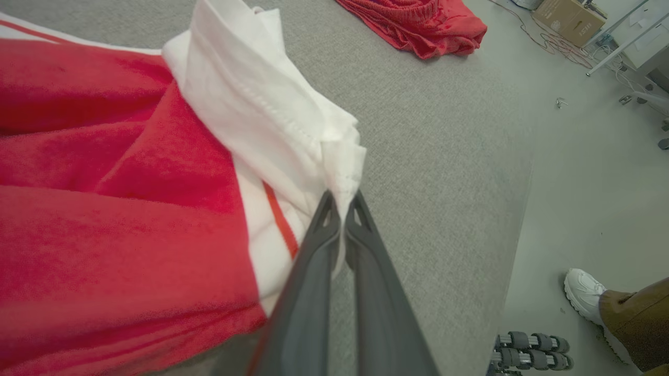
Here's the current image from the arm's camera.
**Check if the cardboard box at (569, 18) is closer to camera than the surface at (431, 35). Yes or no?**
No.

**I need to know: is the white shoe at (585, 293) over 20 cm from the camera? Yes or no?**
Yes.

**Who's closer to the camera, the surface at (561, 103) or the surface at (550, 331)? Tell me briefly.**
The surface at (550, 331) is nearer.

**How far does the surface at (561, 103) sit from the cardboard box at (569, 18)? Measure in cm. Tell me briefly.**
~96.0 cm

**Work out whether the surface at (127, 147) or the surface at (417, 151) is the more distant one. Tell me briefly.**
The surface at (417, 151) is further.

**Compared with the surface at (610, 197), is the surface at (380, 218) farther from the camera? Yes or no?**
No.

